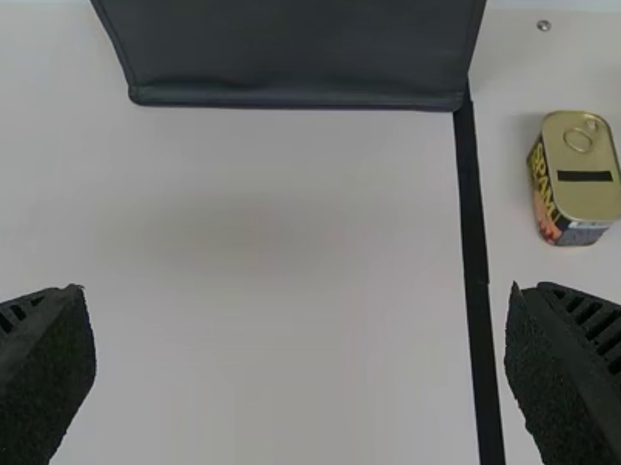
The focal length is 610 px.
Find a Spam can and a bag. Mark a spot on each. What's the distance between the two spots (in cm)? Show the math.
Spam can: pixel (577, 177), depth: about 46.4 cm
Bag: pixel (238, 0), depth: about 44.8 cm
Offset across the image: about 28.8 cm
Depth offset = 46.4 - 44.8 = 1.6 cm
Distance = sqrt(offset across the image^2 + depth offset^2) = sqrt(28.8^2 + 1.6^2) = 28.8 cm
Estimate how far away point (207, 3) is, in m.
0.451
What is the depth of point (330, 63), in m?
0.506
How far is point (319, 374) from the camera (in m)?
0.444
